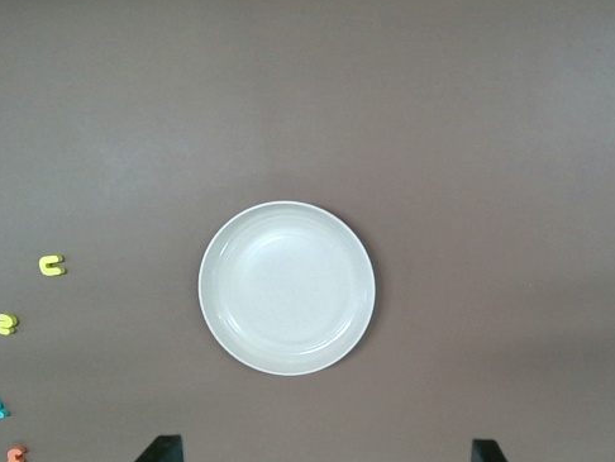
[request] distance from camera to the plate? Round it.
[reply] Approximately 57 centimetres.
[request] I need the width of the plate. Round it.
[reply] Approximately 20 centimetres.
